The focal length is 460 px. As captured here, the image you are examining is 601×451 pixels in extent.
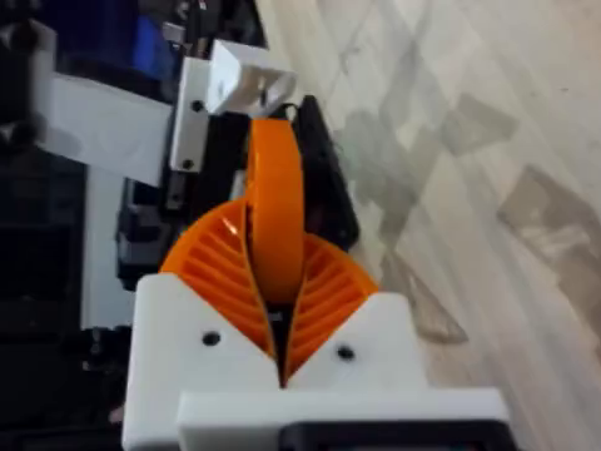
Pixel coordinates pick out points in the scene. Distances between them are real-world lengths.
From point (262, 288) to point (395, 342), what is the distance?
52 mm

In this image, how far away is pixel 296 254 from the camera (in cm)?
17.1

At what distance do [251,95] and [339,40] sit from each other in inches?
11.77

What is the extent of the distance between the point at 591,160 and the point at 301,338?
0.659 ft

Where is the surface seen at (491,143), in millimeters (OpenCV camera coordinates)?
(129, -56, 314)

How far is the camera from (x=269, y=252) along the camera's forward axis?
0.170 metres

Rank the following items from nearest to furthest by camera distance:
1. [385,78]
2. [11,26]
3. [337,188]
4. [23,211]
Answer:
[11,26]
[385,78]
[337,188]
[23,211]

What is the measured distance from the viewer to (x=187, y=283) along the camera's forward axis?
0.510 ft

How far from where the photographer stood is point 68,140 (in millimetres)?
311

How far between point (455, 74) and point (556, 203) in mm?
131

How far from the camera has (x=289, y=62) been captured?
2.071ft

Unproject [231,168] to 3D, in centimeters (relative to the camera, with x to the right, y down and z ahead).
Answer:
(-4.8, -3.9, 31.0)

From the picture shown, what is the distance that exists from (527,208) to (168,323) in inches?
9.31

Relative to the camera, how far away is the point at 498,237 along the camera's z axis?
0.305 meters

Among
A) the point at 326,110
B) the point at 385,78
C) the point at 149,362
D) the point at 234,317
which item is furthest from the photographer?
the point at 326,110

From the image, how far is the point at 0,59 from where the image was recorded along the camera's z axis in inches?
11.10

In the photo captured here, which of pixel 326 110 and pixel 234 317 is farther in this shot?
pixel 326 110

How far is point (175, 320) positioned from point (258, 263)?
41mm

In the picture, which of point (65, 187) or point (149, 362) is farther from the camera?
point (65, 187)

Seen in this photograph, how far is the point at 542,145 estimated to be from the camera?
280 millimetres

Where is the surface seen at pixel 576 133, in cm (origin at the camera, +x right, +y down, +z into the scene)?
(15.4, -5.2, 26.1)

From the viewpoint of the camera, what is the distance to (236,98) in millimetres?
250

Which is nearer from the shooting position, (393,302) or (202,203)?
(393,302)
